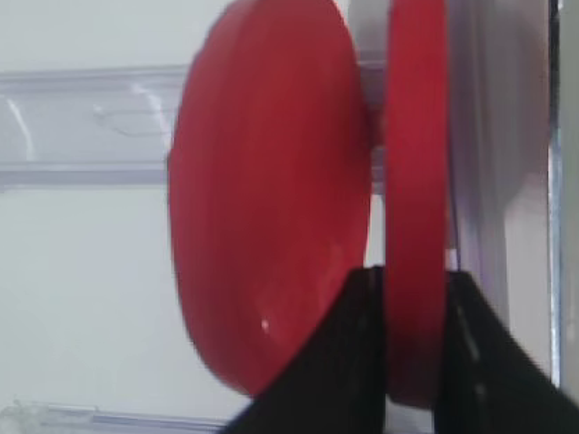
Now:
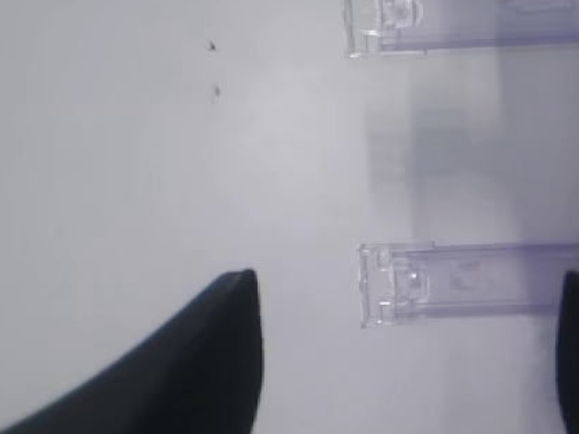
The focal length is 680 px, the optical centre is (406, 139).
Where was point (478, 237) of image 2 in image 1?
[142, 411]
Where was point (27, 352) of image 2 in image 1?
out of view
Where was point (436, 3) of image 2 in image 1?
[1, 119]
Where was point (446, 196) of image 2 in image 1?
[90, 362]
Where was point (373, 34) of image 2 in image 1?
out of view
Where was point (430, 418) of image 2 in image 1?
out of view
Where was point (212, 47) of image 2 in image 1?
out of view
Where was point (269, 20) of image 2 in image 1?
out of view
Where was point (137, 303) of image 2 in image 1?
out of view
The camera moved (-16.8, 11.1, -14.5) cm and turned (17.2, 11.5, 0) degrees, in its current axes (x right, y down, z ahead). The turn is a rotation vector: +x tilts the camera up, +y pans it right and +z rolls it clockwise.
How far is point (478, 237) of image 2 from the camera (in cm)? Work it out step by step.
Same point in image 1: (142, 411)
Lens distortion: small
With the camera's turn undone = (142, 411) rotated by (-17.2, -11.5, 0) degrees = (-112, 748)
Parallax in x = -112 - 478 = -590 px
Pixels from centre = -112 - 406 = -518 px
Depth = (focal length × move right - pixels from centre × move ahead) / parallax = (680 × (-16.8) - (-518) × (-14.5)) / (-590) = (-11424 - 7511) / (-590) = -18935 / (-590) = 32.1 cm
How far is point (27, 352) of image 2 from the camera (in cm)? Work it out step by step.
Same point in image 1: out of view, so can't triangulate
Depth by eye ≈ 33.1 cm
